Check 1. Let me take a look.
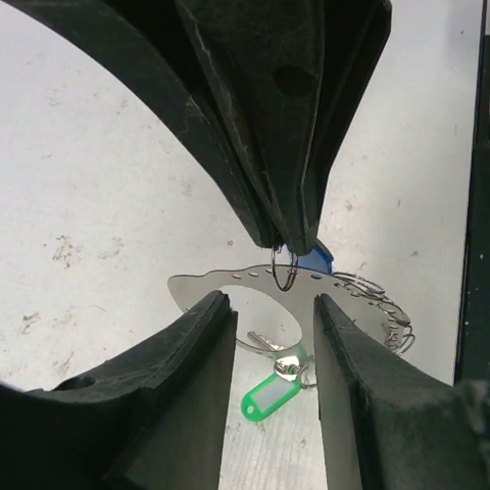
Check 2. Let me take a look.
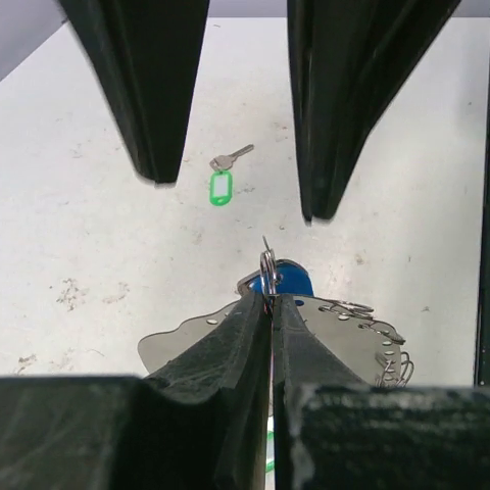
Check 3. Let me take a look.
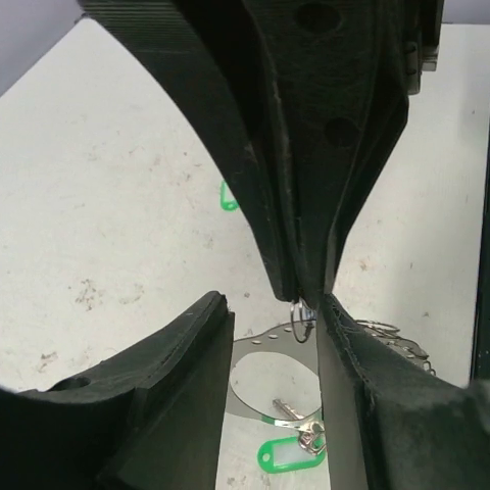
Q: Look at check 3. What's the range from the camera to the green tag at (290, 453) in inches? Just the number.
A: 12.6
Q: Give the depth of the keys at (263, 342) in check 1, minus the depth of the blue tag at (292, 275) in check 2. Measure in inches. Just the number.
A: 7.5
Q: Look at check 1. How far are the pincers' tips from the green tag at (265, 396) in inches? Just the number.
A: 7.8
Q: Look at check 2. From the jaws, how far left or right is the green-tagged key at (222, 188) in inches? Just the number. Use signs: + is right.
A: -2.5
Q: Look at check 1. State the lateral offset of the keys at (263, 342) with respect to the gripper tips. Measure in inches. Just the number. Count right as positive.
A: -0.5
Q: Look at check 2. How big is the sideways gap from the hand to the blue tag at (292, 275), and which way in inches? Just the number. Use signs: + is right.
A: 0.3
